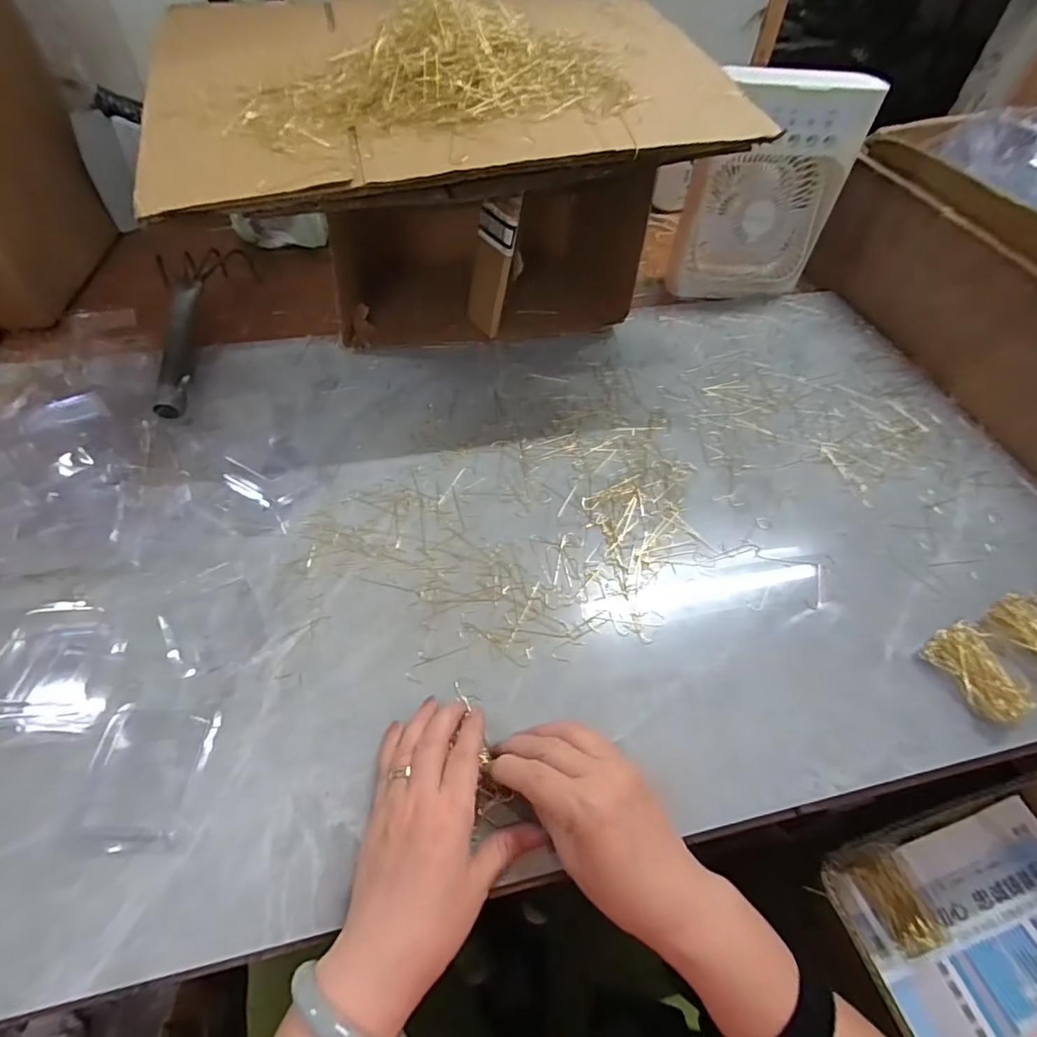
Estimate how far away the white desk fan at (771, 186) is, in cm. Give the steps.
Opposite edges: (807, 69), (734, 298)
True size ≈ 32.5 cm
Size in the image = √((807 − 734)² + (298 − 69)²) = 240 px
Focal length ≈ 530 px
Depth = focal length × true size ÷ size in the image = 530 × 32.5 ÷ 240 = 71.8 cm
